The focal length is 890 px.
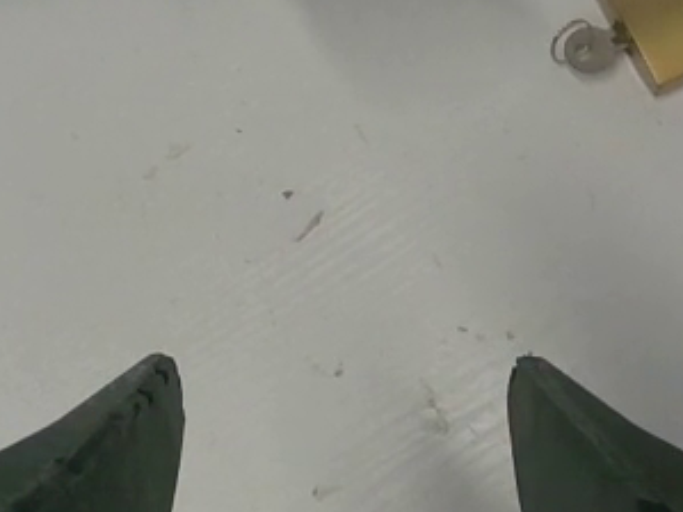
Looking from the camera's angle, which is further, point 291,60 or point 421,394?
point 291,60

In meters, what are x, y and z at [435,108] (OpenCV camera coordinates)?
(0.036, -0.056, 0.339)

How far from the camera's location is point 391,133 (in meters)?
0.34

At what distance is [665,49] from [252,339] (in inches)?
7.10

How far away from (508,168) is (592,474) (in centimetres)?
23.7

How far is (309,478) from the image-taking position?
0.32 m

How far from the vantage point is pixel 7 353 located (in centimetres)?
36.2

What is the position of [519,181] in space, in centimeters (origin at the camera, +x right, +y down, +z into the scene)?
(6.5, -2.7, 32.3)

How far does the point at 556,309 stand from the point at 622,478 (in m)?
0.22

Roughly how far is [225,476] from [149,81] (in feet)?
0.55

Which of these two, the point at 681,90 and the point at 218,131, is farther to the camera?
the point at 218,131

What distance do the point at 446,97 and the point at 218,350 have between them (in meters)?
0.13

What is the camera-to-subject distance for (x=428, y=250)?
0.33 meters

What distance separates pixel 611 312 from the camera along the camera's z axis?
0.995 ft

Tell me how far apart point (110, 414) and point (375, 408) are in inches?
8.35

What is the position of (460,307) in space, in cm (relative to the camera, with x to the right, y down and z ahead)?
(4.3, 1.8, 31.8)

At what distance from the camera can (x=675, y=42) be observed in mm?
304

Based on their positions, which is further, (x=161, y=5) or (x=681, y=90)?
(x=161, y=5)

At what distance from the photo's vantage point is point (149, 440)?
122 millimetres

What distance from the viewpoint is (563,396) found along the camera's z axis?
4.75 inches

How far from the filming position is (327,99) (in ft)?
1.15

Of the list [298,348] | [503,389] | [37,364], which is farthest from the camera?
[37,364]

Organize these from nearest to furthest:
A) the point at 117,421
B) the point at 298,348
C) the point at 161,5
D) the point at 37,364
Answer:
the point at 117,421 < the point at 298,348 < the point at 37,364 < the point at 161,5
